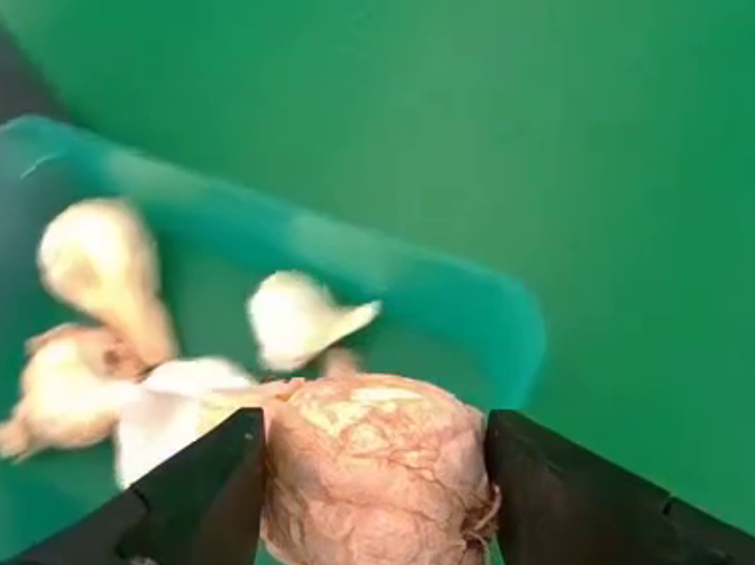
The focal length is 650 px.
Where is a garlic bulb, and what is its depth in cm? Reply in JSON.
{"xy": [372, 486], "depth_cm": 9.2}
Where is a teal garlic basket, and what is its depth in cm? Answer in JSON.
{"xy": [490, 322], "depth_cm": 21.8}
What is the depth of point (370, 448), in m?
0.09
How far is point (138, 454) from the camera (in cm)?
18.6
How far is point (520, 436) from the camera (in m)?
0.09
